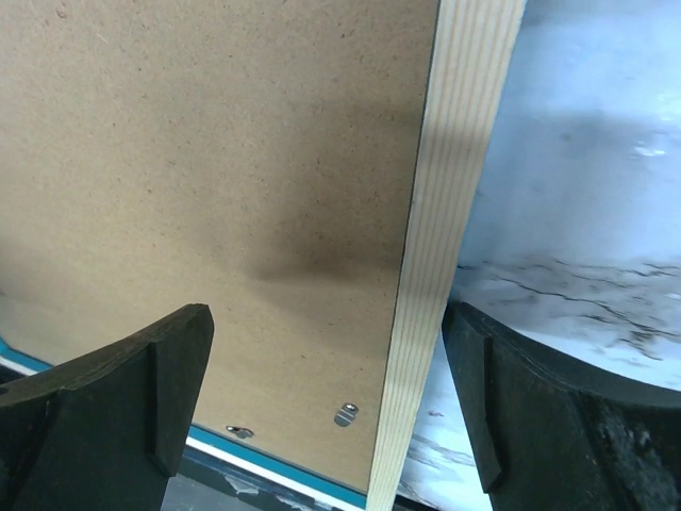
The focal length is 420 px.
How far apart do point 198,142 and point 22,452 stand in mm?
101

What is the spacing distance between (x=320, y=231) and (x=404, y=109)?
2.03 inches

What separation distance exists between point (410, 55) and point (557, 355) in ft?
0.255

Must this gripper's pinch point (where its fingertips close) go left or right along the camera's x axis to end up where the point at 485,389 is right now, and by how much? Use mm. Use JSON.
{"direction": "right", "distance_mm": 43}

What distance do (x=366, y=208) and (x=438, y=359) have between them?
0.076 m

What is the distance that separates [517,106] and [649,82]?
27 millimetres

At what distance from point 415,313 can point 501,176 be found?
0.153 feet

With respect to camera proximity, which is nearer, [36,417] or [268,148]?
[36,417]

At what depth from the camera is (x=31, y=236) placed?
0.210 m

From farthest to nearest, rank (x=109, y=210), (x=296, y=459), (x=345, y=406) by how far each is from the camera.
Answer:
1. (x=296, y=459)
2. (x=345, y=406)
3. (x=109, y=210)

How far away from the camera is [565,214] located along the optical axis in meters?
0.114

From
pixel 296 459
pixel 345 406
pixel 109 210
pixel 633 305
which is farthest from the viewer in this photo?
pixel 296 459

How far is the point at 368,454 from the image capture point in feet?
0.765

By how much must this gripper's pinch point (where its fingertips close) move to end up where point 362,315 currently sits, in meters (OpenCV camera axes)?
(0.013, 0.003, 0.013)

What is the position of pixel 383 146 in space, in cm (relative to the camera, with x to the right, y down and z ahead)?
(1.1, -3.1, 11.6)

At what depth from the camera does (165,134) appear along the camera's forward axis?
140 millimetres

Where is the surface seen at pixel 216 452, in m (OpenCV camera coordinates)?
(-0.090, 0.138, 0.293)

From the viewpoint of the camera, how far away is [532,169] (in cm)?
10.9

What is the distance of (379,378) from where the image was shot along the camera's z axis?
0.184 meters

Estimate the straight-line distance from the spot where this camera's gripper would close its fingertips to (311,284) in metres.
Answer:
0.016

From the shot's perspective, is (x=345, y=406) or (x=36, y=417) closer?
(x=36, y=417)

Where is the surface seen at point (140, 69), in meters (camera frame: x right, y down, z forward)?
(-0.062, -0.058, 0.128)

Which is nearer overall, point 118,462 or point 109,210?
point 118,462

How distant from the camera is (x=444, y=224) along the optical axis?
0.341ft

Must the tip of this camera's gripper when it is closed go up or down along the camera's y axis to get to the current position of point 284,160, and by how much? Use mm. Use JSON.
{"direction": "up", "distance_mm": 50}

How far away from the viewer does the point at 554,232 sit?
11.8cm

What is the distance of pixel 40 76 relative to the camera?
144mm
